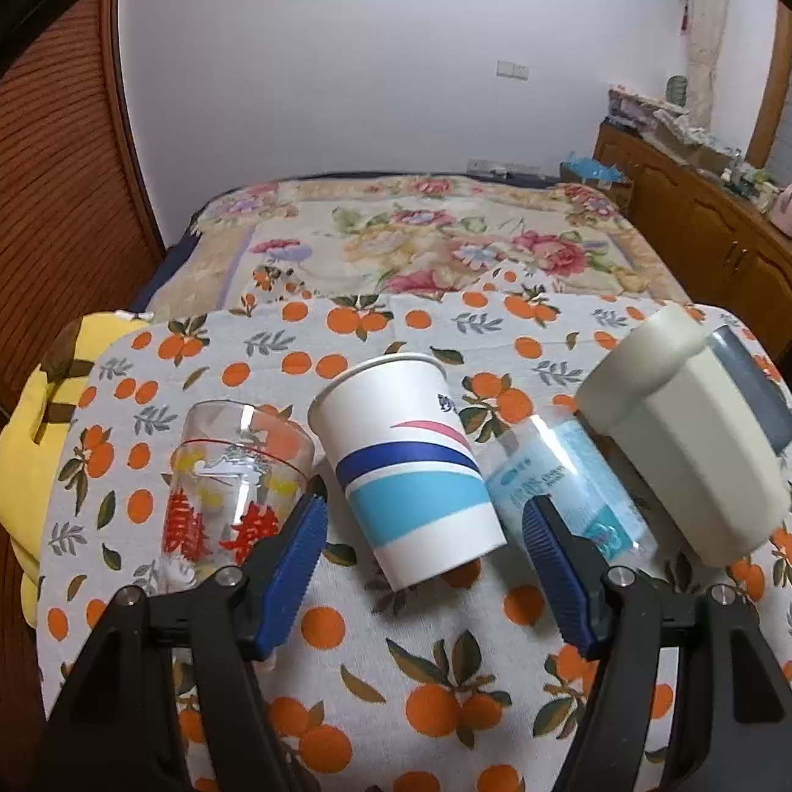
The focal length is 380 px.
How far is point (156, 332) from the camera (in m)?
0.245
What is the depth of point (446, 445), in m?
0.143
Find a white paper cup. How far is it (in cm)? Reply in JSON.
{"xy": [387, 427], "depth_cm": 14.0}
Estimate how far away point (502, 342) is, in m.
0.261
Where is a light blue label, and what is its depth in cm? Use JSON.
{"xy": [566, 468], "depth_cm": 14.2}
